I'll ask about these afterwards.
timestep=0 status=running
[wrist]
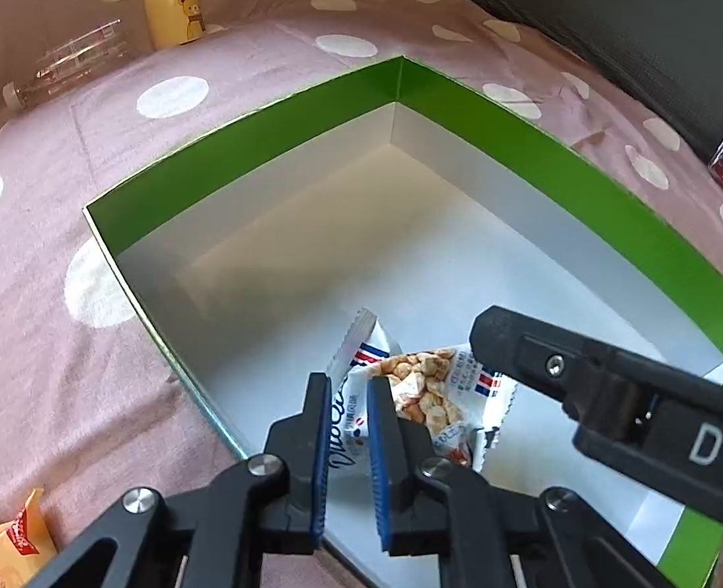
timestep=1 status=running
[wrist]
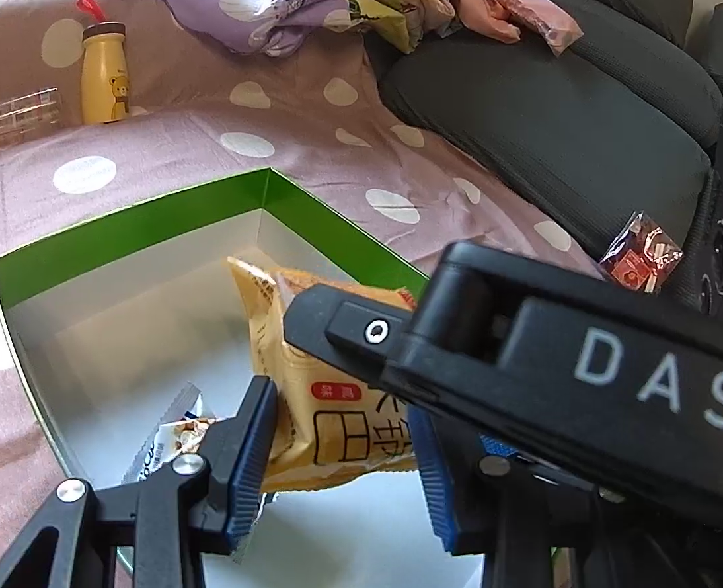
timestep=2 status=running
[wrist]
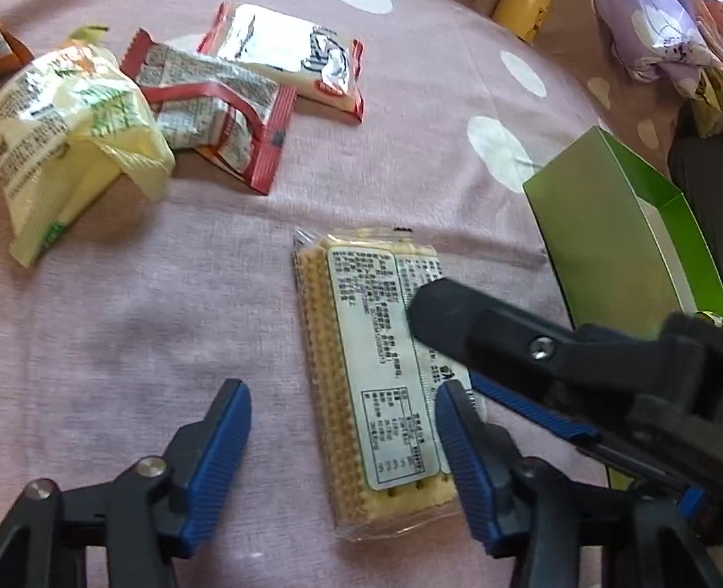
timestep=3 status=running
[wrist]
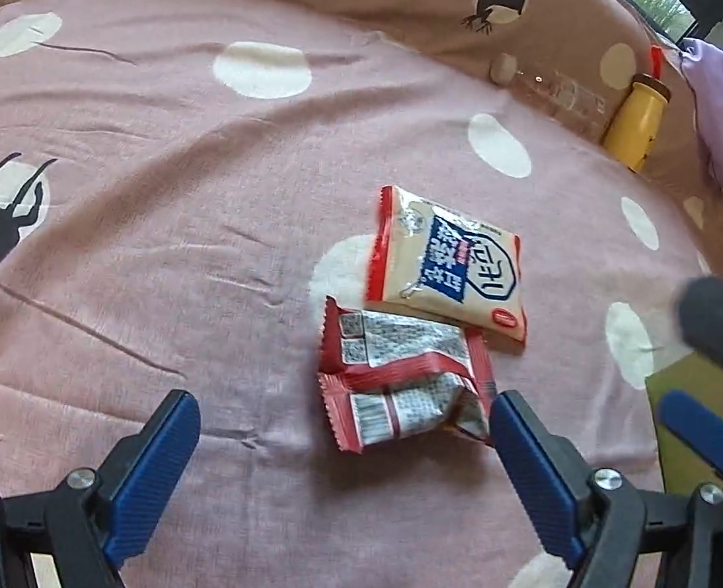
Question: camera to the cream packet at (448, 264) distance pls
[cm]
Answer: 19.9

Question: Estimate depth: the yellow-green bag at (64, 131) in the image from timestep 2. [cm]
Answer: 9.5

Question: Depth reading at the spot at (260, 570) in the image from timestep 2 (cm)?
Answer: 10.0

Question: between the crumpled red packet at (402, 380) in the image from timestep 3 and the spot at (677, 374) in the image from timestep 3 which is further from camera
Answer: spot at (677, 374) in the image from timestep 3

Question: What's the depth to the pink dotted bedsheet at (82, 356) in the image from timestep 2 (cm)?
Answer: 10.3

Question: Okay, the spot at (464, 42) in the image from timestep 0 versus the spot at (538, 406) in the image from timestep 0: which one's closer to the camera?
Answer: spot at (538, 406) in the image from timestep 0

